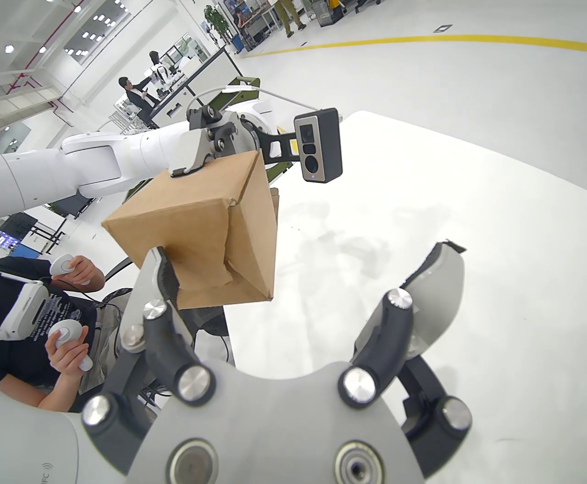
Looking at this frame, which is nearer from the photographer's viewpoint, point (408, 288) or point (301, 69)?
point (408, 288)

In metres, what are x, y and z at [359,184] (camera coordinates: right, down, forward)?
(0.168, -0.109, 0.476)

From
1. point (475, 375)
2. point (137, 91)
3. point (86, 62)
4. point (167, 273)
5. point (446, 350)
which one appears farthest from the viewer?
point (86, 62)

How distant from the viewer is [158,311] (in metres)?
0.08

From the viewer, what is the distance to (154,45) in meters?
4.49

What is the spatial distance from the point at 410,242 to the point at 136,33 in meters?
6.68

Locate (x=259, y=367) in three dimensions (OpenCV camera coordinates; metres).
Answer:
(-0.042, 0.242, 0.395)

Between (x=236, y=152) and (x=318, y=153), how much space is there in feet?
0.26

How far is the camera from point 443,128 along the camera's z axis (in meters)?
1.27

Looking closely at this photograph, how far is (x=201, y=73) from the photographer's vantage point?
1313 millimetres

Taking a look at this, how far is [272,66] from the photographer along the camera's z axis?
11.841ft

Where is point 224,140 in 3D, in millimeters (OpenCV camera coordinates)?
(-51, -84, 193)

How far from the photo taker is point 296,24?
12.855 ft

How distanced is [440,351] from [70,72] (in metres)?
7.07

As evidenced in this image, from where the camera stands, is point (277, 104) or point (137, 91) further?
point (137, 91)

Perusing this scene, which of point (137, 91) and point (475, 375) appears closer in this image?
point (475, 375)

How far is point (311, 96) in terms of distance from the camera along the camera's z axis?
2364 mm

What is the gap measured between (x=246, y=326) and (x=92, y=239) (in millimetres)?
3537

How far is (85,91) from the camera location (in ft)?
14.29

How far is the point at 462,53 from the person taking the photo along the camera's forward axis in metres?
1.50

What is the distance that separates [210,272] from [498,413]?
0.33 meters

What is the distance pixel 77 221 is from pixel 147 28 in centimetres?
427.9

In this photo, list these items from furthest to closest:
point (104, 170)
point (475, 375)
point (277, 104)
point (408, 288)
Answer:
point (277, 104)
point (104, 170)
point (475, 375)
point (408, 288)
